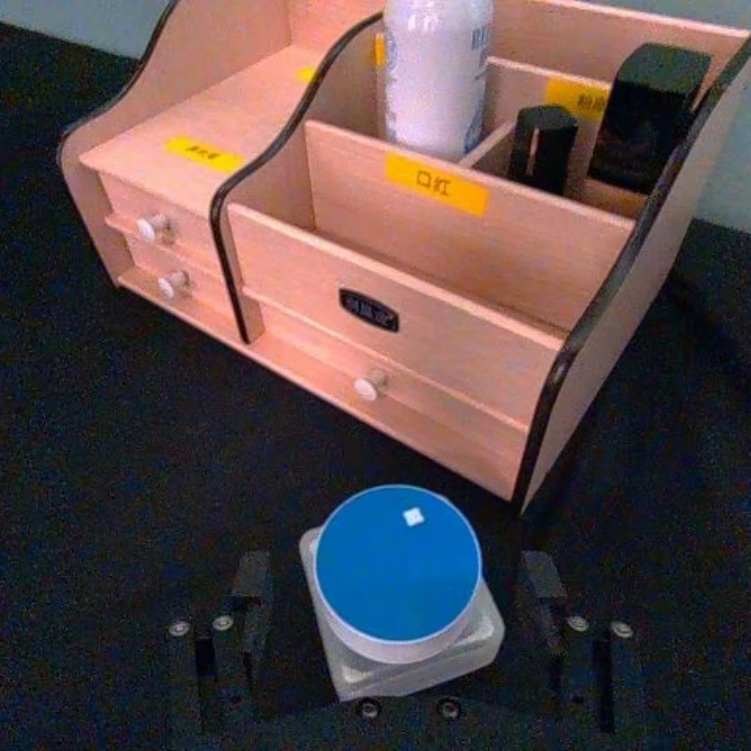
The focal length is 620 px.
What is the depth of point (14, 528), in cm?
27.2
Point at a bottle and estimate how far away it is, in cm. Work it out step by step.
Pixel: (435, 38)
Edges: (387, 80), (485, 80)
Apparent size = 485 - 387 = 98 px
Actual size: about 4.1 cm
Depth = focal length * actual size / apparent size = 620 * 4.1 / 98 = 25.9 cm
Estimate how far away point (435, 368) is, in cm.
25.4
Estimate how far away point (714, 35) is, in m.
0.27
